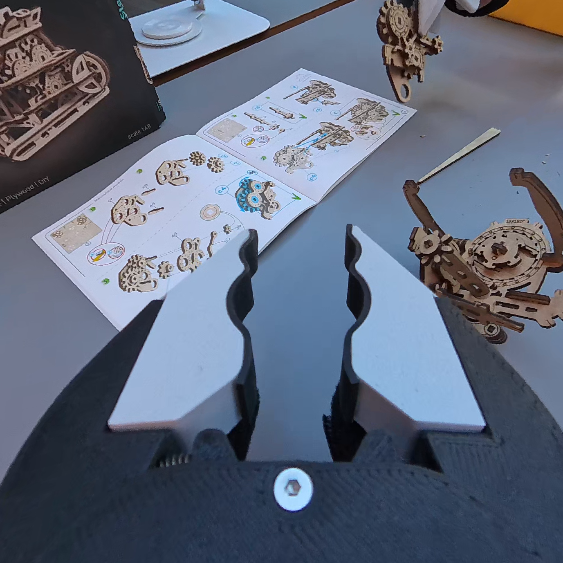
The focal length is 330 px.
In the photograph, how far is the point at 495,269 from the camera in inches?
6.88

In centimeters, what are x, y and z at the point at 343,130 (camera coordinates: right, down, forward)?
(5.7, -13.8, 28.6)

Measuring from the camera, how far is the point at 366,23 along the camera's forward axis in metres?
0.402

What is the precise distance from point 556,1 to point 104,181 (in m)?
0.518

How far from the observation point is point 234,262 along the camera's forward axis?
0.111 m

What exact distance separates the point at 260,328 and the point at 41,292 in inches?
5.66

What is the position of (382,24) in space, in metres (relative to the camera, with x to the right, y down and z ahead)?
(0.069, -0.175, 0.208)

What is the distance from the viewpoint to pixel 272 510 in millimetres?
51

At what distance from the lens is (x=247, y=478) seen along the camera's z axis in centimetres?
5.4

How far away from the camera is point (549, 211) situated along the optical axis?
0.126m

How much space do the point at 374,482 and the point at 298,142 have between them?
0.897 ft

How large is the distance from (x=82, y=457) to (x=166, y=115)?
32.9 centimetres

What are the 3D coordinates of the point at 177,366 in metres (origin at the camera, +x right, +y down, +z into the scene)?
(-0.023, 0.019, 0.078)

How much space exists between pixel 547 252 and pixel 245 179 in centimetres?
20.1

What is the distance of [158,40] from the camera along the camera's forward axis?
1.281ft

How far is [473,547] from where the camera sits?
0.148 feet

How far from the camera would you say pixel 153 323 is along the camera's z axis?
3.50 inches

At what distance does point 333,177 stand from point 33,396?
0.231m
